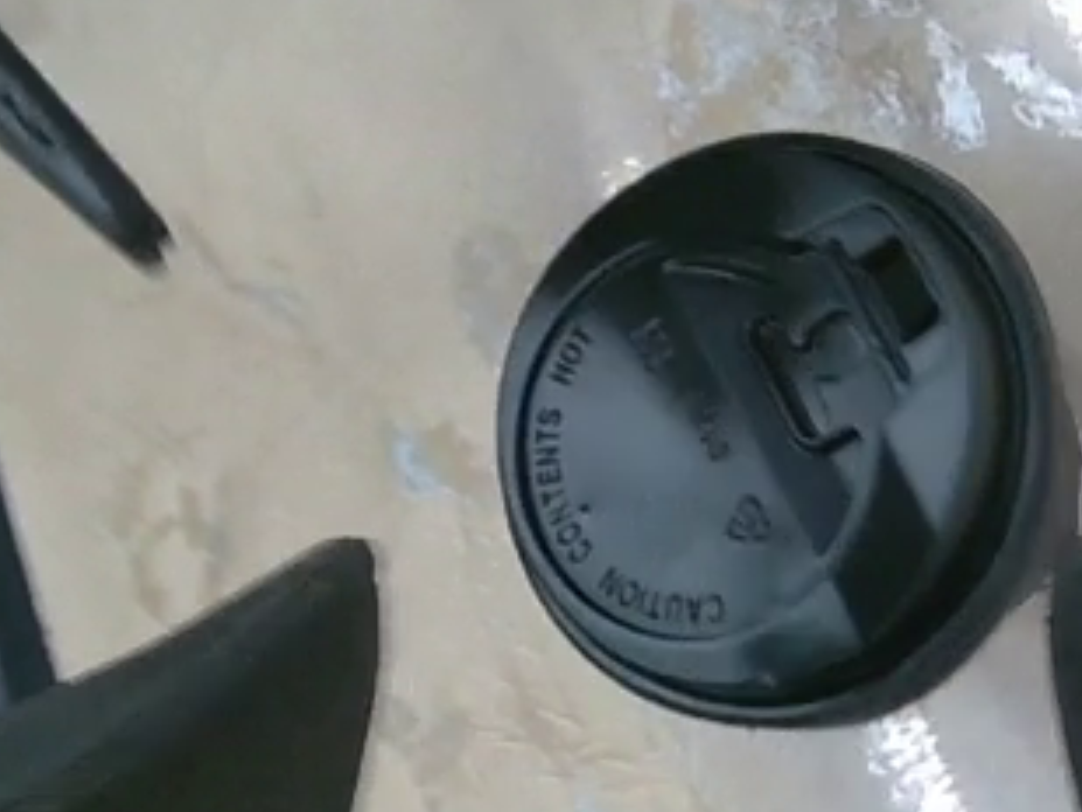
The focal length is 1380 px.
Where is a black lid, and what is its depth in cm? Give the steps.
Position in the image: (782, 383)
Edge pixels: (757, 720), (799, 137)
Span in the image = √((799 - 757)² + (720 - 137)²) = 585 px
True span ≈ 8.4 cm
Depth = focal length · true span / span in the image = 1380 · 8.4 / 585 = 19.8 cm
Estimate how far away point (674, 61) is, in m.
0.350
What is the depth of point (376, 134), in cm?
38.8
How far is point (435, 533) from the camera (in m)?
0.361
